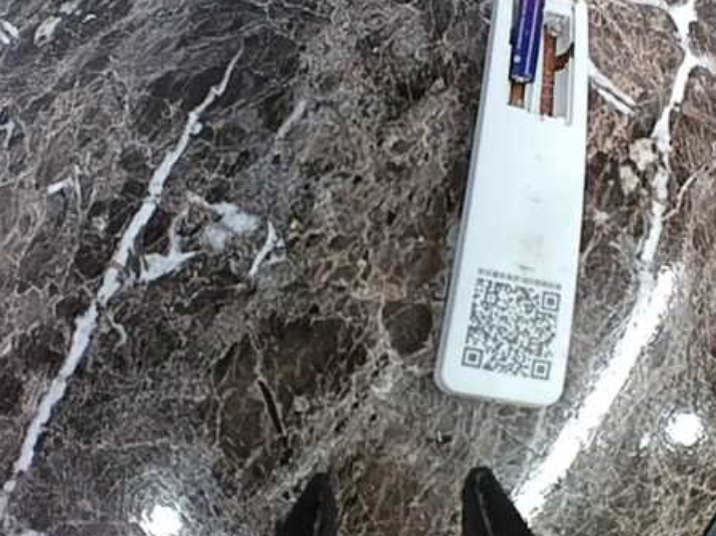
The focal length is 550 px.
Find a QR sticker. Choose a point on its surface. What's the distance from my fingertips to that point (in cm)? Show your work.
Where the fingertips would meet: at (403, 493), depth ≈ 9.2 cm
QR sticker: at (515, 316), depth ≈ 14.7 cm
Forward = object depth - fingertip depth = 14.7 - 9.2 = 5.5 cm
Right of the fingertips ≈ 3.2 cm
Down from the fingertips ≈ -2.3 cm
Distance = √(forward² + right² + down²) = √(5.5² + 3.2² + (-2.3)²) = 6.8 cm
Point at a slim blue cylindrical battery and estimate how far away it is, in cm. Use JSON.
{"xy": [528, 29], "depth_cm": 18.2}
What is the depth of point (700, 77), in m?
0.207
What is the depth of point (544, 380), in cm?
14.1
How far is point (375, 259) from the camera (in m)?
0.174
